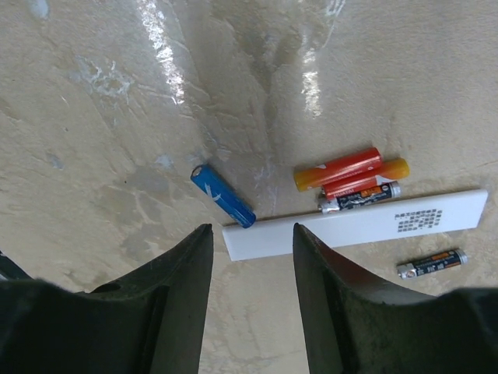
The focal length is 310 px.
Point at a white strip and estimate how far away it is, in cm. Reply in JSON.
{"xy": [370, 224], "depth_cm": 17.9}
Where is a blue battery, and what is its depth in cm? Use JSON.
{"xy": [205, 177], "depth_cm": 15.2}
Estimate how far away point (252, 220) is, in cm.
17.0
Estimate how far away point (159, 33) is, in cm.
11.9
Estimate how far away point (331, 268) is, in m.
0.088
